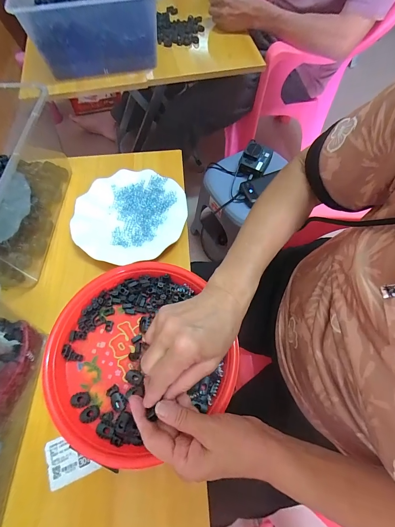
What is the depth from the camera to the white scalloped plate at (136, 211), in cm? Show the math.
Opposite edges: (70, 219), (187, 219)
Actual size across the line of sight ≈ 19.4 cm
Size in pixels = 187 − 70 = 117 px
Focal length ≈ 270 px
Distance from the camera = focal length × actual size ÷ size in pixels = 270 × 19.4 ÷ 117 = 44.8 cm
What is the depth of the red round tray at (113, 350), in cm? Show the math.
Opposite edges: (140, 261), (140, 469)
Actual size across the line of sight ≈ 27.4 cm
Size in pixels = 469 − 261 = 208 px
Distance from the camera = focal length × actual size ÷ size in pixels = 270 × 27.4 ÷ 208 = 35.6 cm
